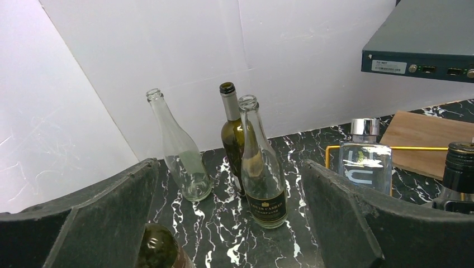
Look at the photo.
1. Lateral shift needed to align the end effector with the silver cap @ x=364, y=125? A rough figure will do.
Right 18 centimetres
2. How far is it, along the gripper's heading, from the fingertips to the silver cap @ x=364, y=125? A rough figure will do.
13 centimetres
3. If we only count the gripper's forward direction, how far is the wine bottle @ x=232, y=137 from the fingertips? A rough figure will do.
22 centimetres
